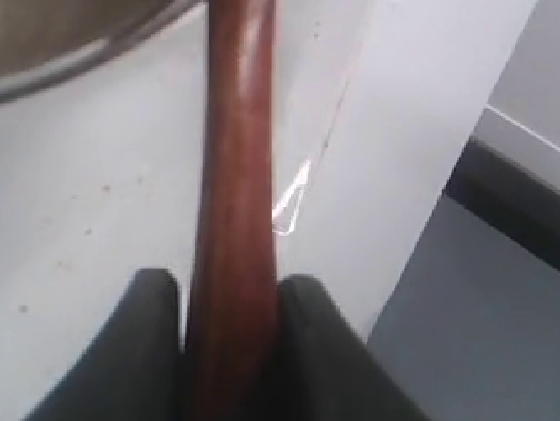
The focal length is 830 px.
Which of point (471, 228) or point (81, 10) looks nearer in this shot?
point (81, 10)

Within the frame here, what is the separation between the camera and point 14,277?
0.752 feet

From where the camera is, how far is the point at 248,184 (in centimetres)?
10.2

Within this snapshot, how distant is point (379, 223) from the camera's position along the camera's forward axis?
1.750 ft

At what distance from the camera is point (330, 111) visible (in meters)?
0.357

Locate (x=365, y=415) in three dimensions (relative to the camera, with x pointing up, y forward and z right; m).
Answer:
(-0.019, 0.082, 0.008)

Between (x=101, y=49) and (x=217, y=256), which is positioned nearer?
(x=217, y=256)

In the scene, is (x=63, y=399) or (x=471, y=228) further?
(x=471, y=228)

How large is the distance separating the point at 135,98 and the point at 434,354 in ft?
3.030

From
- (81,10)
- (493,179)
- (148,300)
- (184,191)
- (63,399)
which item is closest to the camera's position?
(63,399)

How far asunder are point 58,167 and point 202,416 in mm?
131

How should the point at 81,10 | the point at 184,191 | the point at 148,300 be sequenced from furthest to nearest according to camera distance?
1. the point at 184,191
2. the point at 81,10
3. the point at 148,300

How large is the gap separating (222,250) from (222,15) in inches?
1.13

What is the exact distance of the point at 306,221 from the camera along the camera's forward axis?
411 mm

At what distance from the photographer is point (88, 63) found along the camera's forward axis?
0.204m

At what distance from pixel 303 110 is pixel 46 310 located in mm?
134

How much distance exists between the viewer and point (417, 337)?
110.7 centimetres

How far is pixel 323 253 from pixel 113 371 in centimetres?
37.3

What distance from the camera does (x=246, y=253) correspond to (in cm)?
10.2

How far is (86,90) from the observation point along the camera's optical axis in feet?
0.691

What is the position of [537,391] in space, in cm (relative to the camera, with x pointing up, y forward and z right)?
(-21.8, 106.0, 31.2)

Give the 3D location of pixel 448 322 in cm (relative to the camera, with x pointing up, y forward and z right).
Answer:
(-14.3, 110.5, 21.6)

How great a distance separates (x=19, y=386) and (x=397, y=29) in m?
0.221
